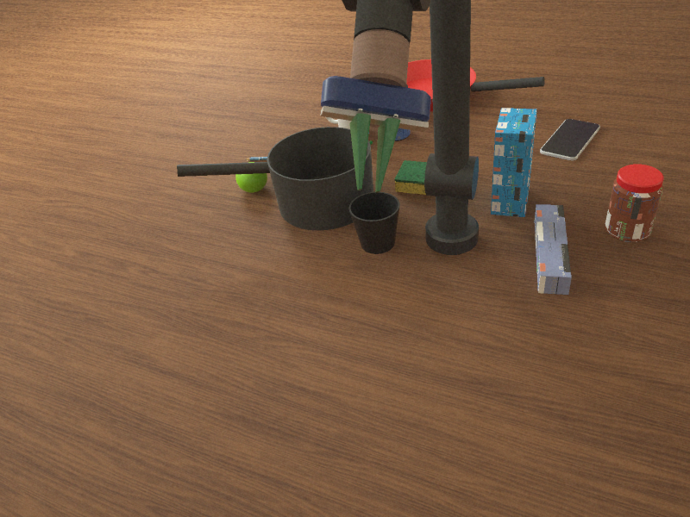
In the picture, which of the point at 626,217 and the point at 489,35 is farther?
the point at 489,35

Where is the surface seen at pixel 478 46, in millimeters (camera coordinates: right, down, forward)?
(388, -616, 1744)

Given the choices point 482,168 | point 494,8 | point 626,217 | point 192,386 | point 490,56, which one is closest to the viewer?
point 192,386

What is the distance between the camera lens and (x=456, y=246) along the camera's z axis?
1.029m

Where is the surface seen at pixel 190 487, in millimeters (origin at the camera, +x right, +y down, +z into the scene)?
(-196, 290, 760)

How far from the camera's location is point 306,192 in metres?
1.091

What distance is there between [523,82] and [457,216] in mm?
557

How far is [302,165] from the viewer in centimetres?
125.9

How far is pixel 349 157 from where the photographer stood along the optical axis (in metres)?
1.243

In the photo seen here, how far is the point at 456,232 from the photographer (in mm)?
1035

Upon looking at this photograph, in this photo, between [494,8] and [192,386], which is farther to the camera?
[494,8]

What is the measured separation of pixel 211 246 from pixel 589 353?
690 millimetres

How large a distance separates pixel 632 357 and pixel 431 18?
54.4cm

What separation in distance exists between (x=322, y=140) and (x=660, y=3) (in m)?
1.308

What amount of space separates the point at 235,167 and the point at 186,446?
52.8 centimetres

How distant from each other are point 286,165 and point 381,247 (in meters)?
0.305

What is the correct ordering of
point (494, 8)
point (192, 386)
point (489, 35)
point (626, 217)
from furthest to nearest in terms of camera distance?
point (494, 8) → point (489, 35) → point (626, 217) → point (192, 386)

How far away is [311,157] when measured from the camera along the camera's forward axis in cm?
125.8

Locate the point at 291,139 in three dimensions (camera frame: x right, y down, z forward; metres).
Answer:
(-0.107, -0.242, 1.214)

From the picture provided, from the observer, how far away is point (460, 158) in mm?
940

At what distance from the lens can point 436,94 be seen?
0.877 m

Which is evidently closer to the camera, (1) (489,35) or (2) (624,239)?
(2) (624,239)

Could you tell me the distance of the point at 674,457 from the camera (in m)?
0.719
